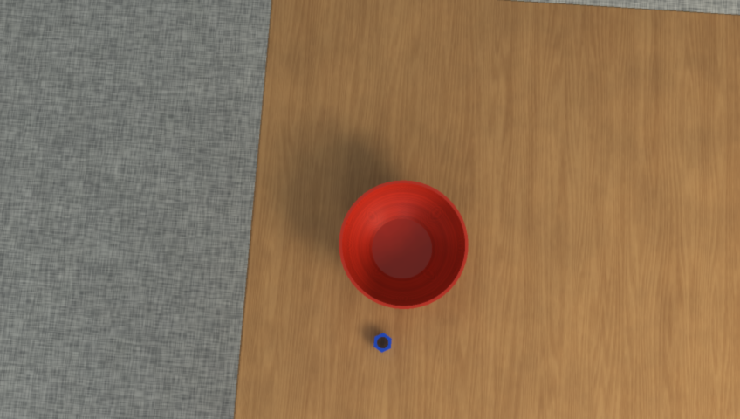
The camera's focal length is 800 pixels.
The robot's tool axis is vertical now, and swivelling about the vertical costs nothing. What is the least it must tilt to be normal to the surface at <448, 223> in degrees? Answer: about 56°
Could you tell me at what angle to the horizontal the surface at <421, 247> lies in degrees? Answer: about 0°
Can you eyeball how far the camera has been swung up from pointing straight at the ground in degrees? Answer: about 9°
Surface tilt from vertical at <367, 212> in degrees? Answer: about 36°
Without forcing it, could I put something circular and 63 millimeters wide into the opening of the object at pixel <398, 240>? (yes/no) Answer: yes
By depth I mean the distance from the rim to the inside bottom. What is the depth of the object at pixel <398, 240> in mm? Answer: about 47 millimeters
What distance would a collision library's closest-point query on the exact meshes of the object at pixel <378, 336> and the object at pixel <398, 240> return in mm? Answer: about 45 millimeters
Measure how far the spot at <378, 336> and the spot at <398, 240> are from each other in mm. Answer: about 112 millimeters
